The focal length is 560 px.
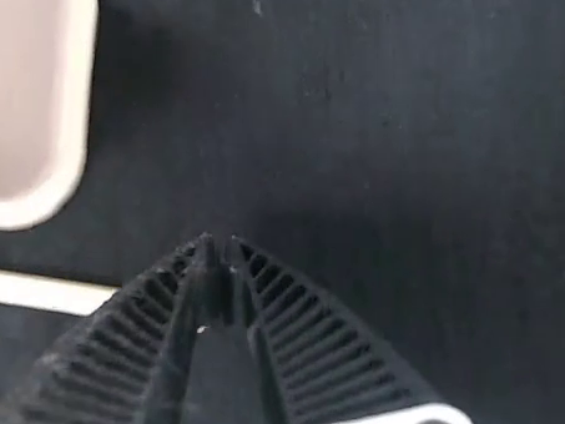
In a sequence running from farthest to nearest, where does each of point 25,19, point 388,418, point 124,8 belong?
point 124,8 > point 25,19 > point 388,418

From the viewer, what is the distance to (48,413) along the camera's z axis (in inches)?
3.29

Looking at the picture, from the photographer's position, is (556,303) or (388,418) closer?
(388,418)

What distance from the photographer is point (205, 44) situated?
140 millimetres

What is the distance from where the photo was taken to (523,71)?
134mm

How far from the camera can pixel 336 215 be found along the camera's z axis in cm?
13.6

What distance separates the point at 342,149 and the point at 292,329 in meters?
0.05

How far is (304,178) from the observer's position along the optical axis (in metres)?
0.14

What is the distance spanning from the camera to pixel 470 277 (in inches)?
5.24

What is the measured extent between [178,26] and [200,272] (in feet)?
0.21

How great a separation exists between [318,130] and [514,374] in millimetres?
72

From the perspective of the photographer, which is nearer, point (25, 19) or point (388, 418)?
point (388, 418)

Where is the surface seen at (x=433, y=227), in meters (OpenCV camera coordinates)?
(0.035, 0.004, 0.134)

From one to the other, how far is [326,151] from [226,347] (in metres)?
0.05

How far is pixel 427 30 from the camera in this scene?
0.445ft

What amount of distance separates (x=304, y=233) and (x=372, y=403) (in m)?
0.05

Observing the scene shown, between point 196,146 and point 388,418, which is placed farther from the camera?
point 196,146

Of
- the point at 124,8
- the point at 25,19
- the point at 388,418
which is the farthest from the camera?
the point at 124,8

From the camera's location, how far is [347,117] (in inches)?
5.38

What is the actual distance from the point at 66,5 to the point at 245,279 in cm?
8.3

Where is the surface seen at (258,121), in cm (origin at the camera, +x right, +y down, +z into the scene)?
(-0.6, -2.2, 13.8)

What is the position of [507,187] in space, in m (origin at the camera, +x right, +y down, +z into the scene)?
(0.052, -0.006, 0.133)

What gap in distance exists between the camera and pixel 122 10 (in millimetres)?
143
